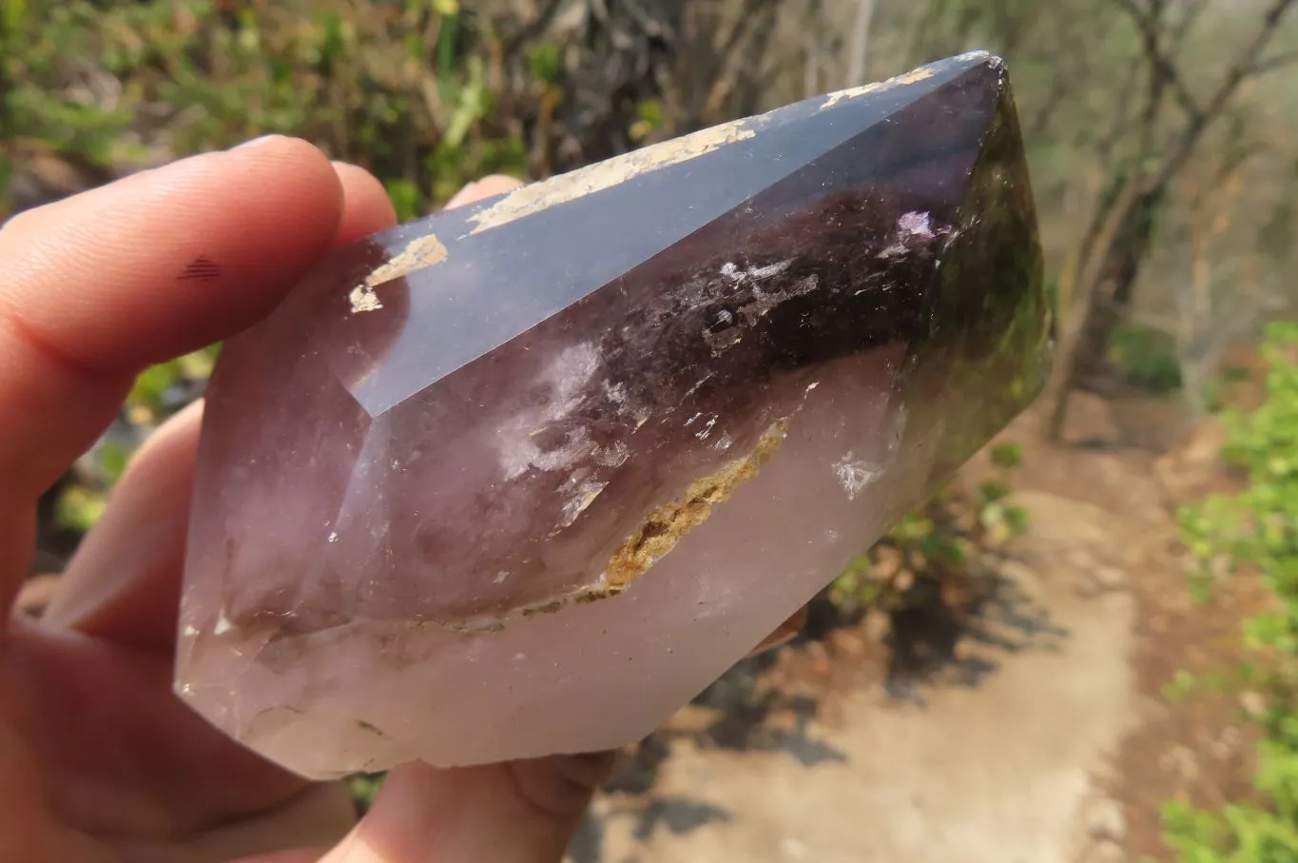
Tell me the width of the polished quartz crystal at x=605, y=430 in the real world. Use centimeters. roughly 5.0 centimeters
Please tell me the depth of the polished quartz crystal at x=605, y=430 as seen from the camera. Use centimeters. roughly 9.7 centimeters
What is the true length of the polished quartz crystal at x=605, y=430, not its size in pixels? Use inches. roughly 3.7 inches
